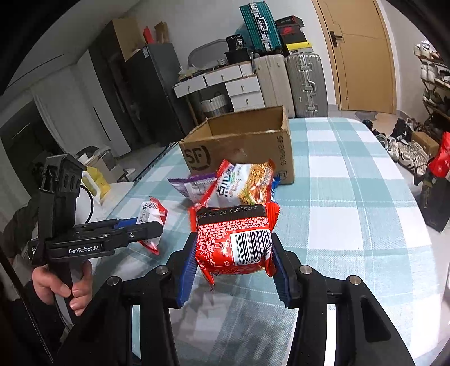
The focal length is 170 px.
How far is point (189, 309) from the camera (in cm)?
19.1
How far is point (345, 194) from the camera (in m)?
0.26
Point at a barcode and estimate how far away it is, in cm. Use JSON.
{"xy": [250, 247], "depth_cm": 10.3}
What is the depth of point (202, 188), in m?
0.30
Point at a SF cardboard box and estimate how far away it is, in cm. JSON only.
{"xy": [255, 136], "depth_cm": 27.4}
